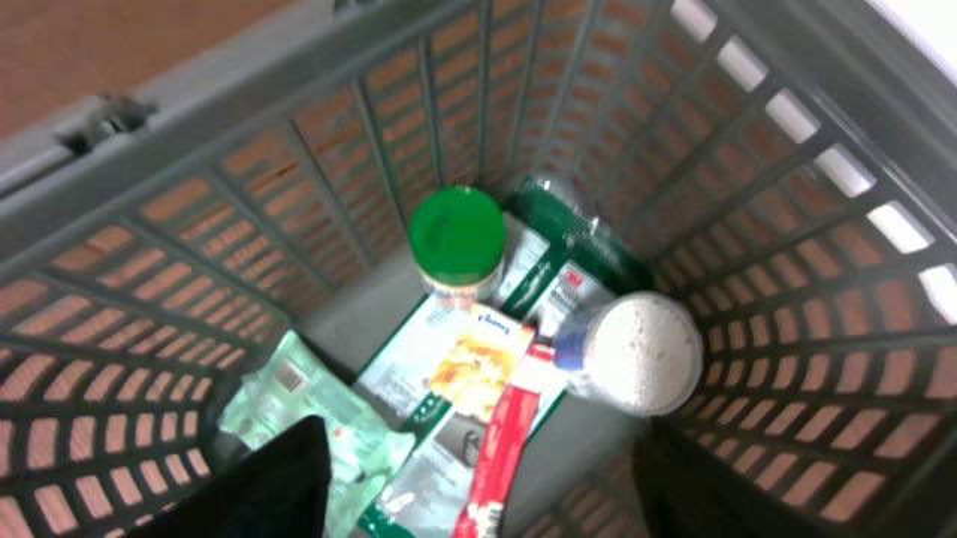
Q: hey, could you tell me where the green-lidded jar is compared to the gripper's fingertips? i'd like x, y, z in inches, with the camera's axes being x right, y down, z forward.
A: (-0.6, -2.3, 9.3)
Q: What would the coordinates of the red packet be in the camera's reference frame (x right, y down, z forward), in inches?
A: (1.0, 4.4, 14.6)
